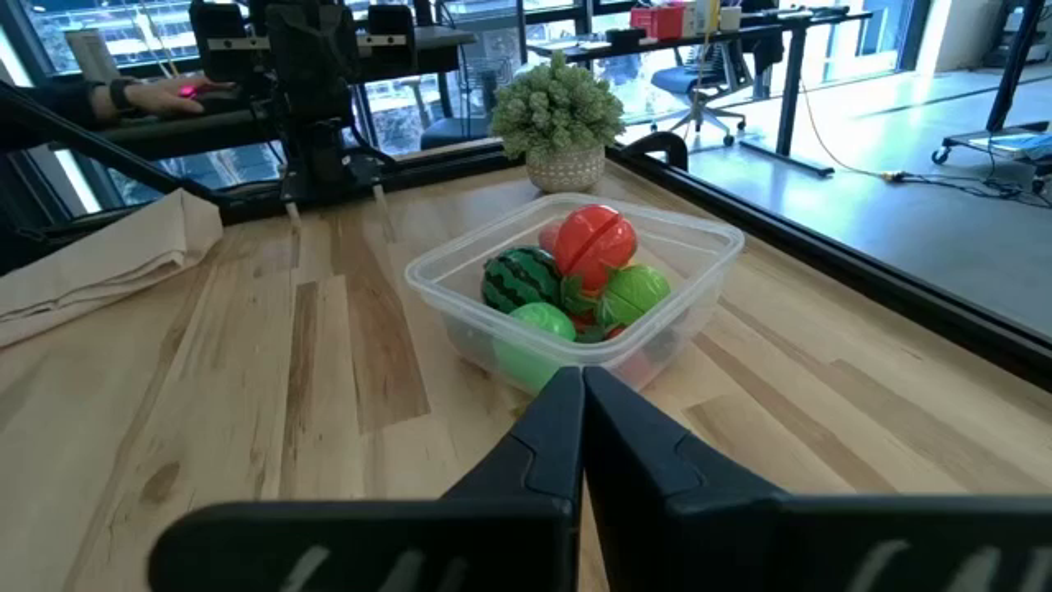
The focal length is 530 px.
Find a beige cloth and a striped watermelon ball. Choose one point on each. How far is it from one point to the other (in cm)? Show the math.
Beige cloth: pixel (155, 244), depth: about 51.6 cm
Striped watermelon ball: pixel (520, 278), depth: about 35.1 cm
Difference across the image: about 36.2 cm
Depth difference = 51.6 - 35.1 = 16.5 cm
Total distance = sqrt(difference across the image^2 + depth difference^2) = sqrt(36.2^2 + 16.5^2) = 39.8 cm
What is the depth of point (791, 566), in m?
0.036
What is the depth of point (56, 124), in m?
0.570
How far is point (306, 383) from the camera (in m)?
0.365
